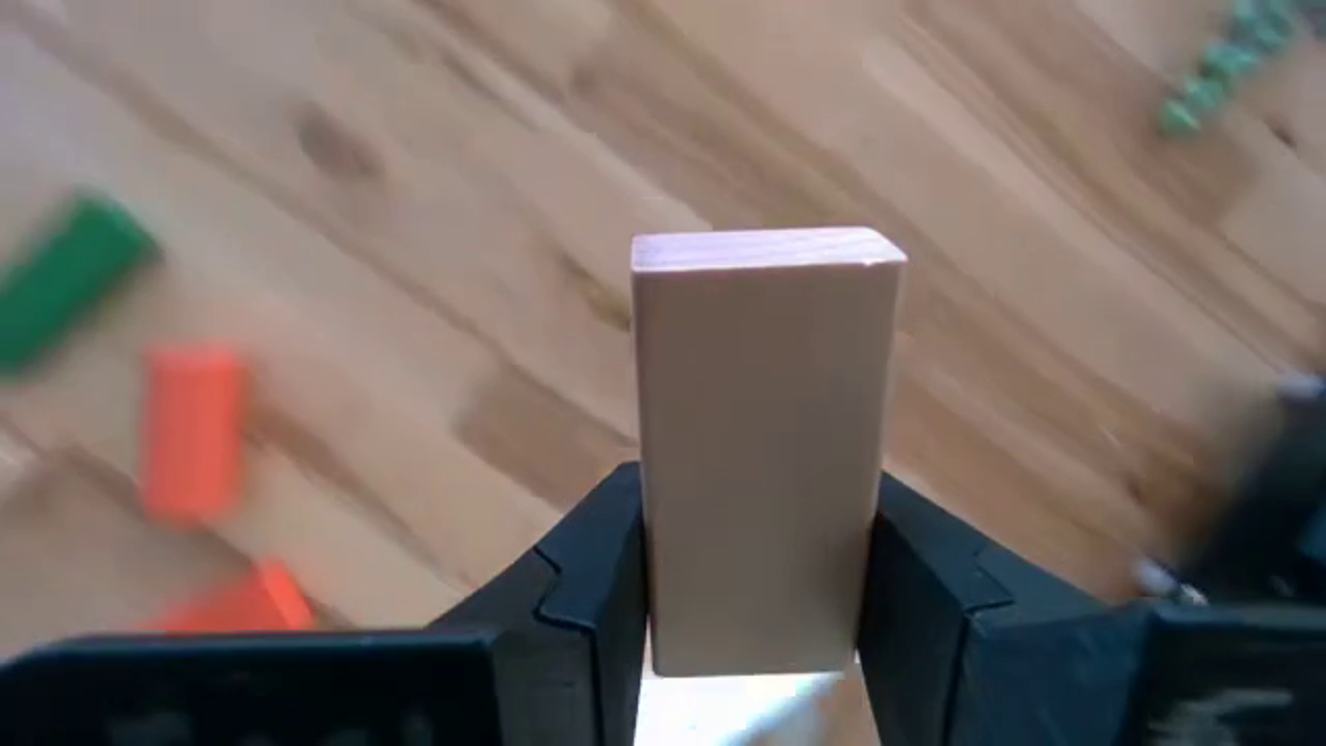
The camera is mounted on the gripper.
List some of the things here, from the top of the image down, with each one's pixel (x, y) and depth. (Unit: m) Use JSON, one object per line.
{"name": "green beaded string", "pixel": [1256, 32], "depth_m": 0.274}
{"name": "green cylinder block", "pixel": [61, 274], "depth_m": 0.249}
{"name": "red toy block", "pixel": [195, 394], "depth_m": 0.244}
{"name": "red toy block", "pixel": [268, 599], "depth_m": 0.263}

